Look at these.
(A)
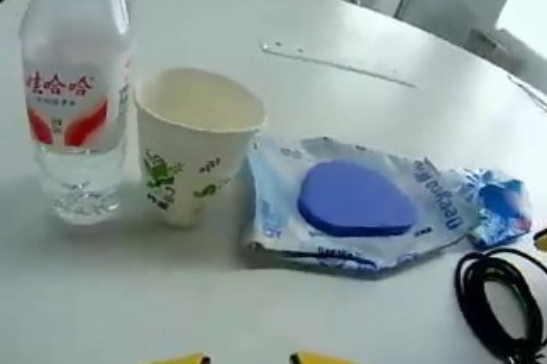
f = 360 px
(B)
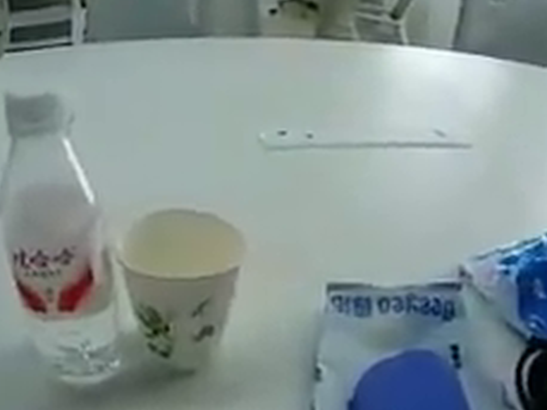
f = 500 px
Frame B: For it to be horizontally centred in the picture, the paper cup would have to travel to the right.
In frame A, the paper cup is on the left.
